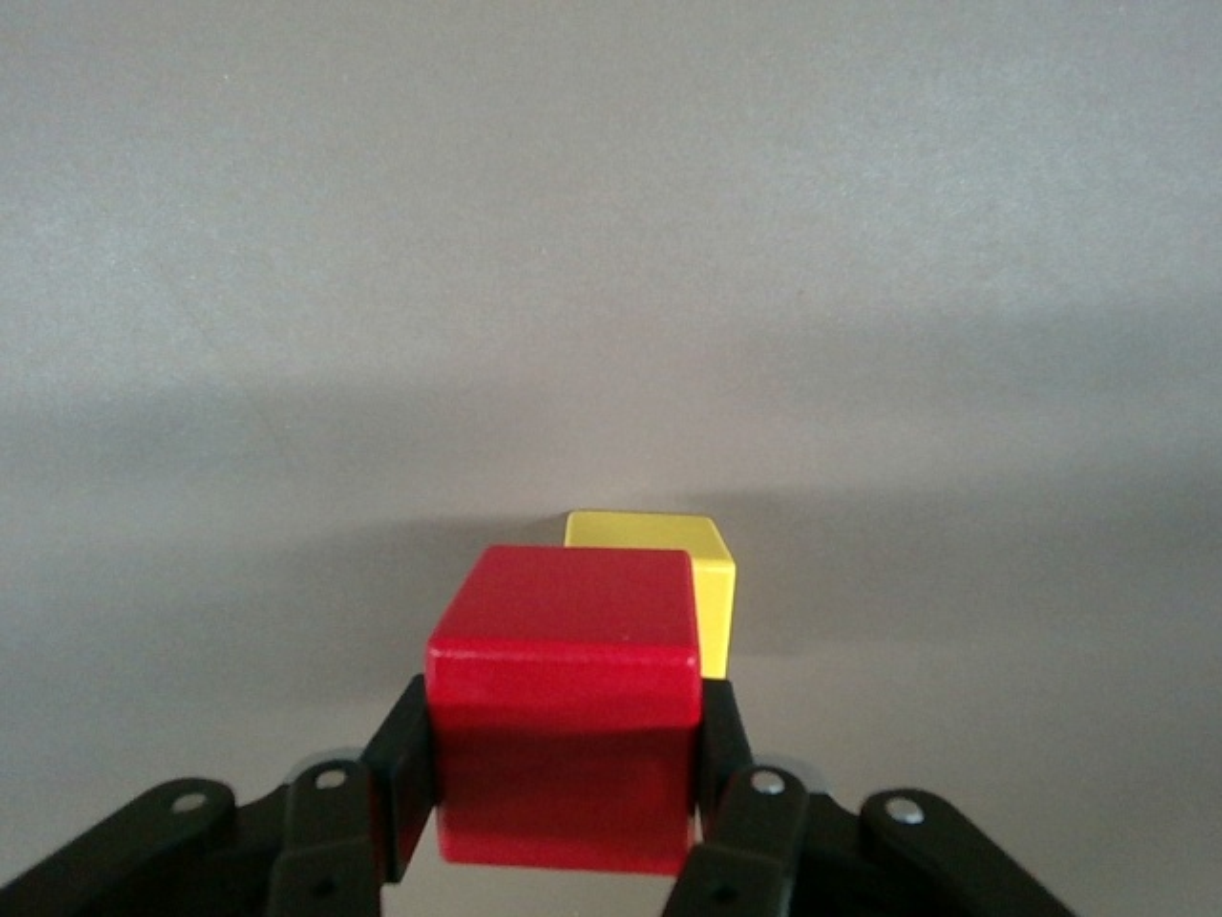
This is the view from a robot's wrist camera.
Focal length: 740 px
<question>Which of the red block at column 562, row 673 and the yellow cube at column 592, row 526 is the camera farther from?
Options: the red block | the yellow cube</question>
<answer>the yellow cube</answer>
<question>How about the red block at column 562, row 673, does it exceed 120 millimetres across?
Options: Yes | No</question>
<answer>No</answer>
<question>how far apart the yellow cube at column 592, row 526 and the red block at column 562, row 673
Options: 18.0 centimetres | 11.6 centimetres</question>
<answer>11.6 centimetres</answer>
